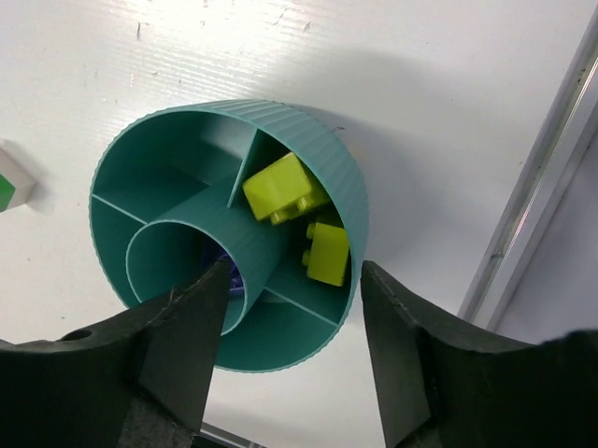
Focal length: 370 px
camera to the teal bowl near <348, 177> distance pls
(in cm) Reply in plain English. The range from the camera to the teal bowl near <348, 177> is 18.3 centimetres.
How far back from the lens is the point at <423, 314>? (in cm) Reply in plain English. Relative to the camera, the point at <423, 314> sits at a depth of 8.9 centimetres.
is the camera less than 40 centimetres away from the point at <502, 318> Yes
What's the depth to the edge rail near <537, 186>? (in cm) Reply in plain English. The estimated depth of the edge rail near <537, 186> from the camera is 22.7 centimetres.
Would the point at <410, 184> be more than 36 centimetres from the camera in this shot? No
